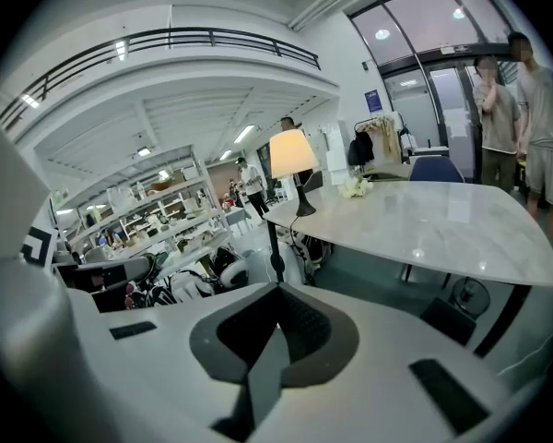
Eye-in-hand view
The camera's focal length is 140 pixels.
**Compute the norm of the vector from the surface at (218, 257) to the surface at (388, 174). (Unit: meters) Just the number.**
2.44

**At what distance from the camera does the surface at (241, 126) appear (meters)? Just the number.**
3.34

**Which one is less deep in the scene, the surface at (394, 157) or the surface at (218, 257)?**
surface at (218, 257)

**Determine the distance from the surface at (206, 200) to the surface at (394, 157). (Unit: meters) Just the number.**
3.28

